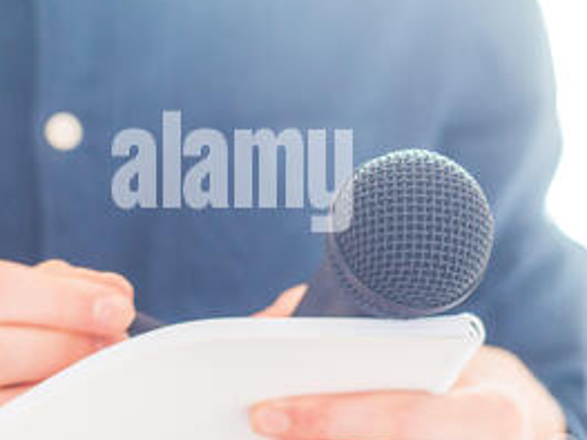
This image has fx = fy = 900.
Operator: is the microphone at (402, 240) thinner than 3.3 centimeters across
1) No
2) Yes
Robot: 1
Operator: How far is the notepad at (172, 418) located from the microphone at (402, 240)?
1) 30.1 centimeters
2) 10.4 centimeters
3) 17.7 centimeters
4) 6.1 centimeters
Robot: 2
